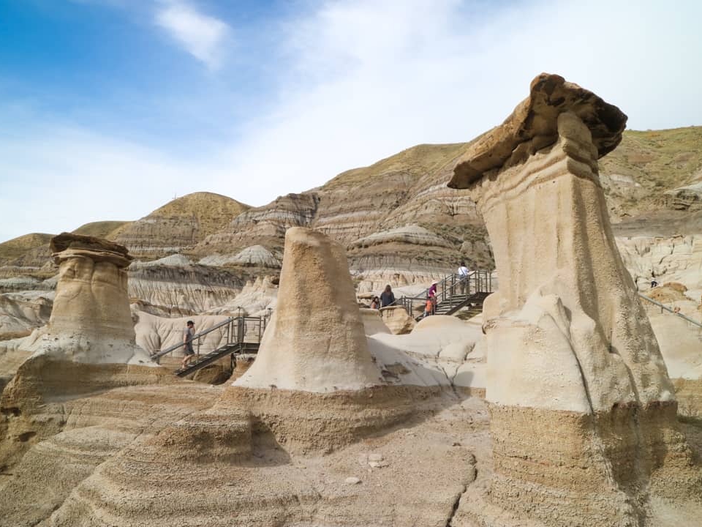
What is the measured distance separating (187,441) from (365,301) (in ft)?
62.6

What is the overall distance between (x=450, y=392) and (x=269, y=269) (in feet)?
152

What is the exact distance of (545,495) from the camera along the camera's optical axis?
3.99 m

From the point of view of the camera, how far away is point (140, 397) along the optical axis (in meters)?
9.21

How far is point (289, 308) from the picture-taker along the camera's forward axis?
693 cm

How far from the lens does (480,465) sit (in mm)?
5566

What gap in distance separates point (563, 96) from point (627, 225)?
111 feet

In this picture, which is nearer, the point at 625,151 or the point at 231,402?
the point at 231,402

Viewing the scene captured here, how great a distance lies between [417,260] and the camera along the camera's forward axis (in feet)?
126

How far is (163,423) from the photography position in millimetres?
5539

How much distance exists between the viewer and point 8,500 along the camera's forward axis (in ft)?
21.6

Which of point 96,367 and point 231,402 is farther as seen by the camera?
point 96,367

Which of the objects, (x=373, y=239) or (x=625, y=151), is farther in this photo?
(x=625, y=151)

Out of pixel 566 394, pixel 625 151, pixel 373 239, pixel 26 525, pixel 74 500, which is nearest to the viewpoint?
pixel 566 394

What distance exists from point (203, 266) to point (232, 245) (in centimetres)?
1867

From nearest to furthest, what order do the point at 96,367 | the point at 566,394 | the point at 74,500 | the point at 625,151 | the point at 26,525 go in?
1. the point at 566,394
2. the point at 74,500
3. the point at 26,525
4. the point at 96,367
5. the point at 625,151

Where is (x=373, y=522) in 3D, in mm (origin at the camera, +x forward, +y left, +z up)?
(4636, -204, -2387)

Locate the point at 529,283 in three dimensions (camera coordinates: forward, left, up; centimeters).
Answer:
(533, -188, -21)

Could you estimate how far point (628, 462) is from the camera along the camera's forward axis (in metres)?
4.24

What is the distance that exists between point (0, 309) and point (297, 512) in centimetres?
3341

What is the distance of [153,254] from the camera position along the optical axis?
245 ft

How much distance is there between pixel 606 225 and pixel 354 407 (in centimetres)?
363

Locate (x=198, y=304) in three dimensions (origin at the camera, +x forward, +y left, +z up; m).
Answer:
(44.85, 13.65, -3.64)
